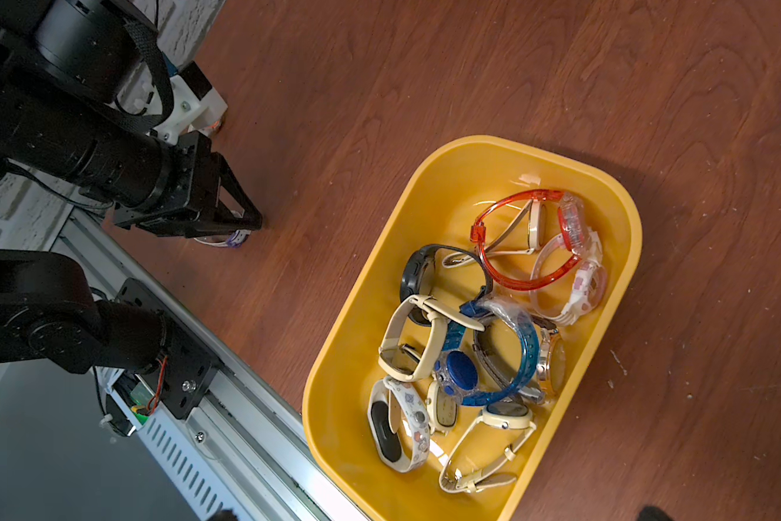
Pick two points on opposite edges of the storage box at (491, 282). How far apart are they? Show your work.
Real size ~ 24.3 cm
Edge pixels: (374, 520), (555, 154)
Apparent size = sqrt((555 - 374)**2 + (520 - 154)**2) = 408 px
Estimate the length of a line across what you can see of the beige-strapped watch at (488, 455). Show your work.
Real size ~ 6.7 cm
Edge pixels: (470, 493), (515, 402)
Apparent size = sqrt((515 - 470)**2 + (493 - 402)**2) = 102 px
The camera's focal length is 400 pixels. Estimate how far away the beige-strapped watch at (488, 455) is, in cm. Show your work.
Distance = focal length * real size / apparent size = 400 * 6.7 / 102 = 26.3 cm
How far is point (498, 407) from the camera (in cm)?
27.4
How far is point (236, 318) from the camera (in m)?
0.408
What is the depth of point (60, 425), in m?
0.464
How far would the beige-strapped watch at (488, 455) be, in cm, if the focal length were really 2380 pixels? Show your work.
Distance = focal length * real size / apparent size = 2380 * 6.7 / 102 = 156.3 cm
